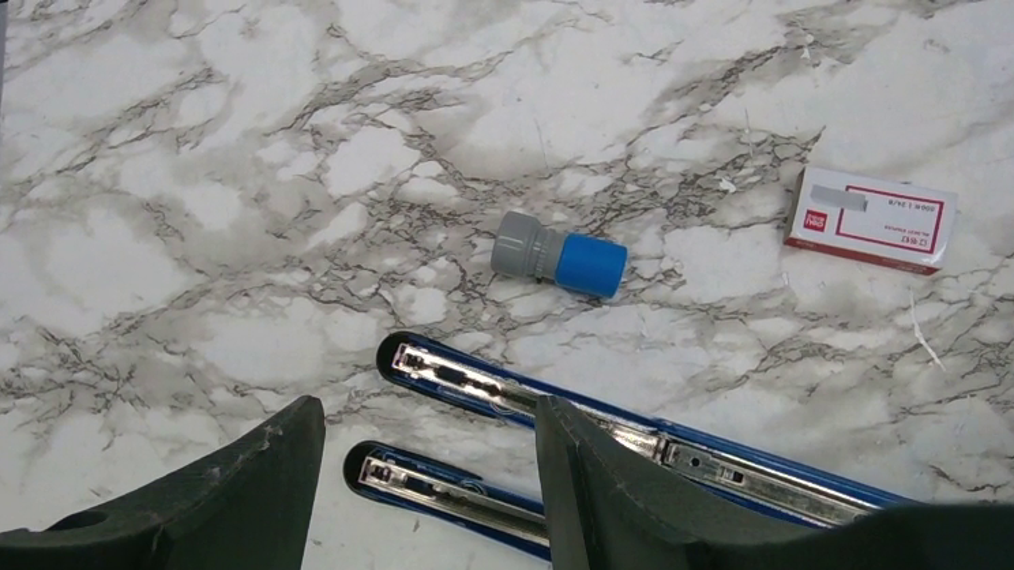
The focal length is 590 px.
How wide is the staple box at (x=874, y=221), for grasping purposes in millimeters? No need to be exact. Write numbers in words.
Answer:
forty-two millimetres
